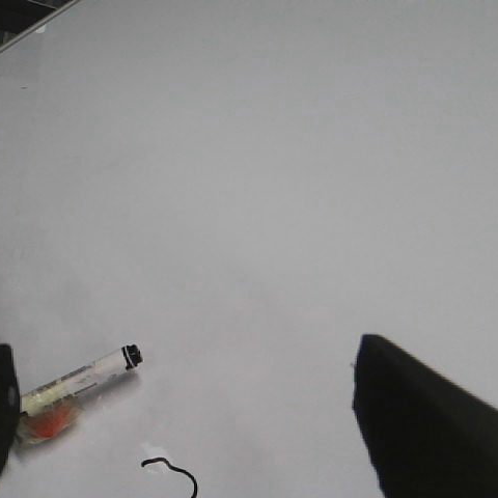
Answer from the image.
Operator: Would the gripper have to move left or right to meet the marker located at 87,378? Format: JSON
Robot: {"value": "left"}
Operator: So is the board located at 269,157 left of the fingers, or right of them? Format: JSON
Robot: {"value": "right"}
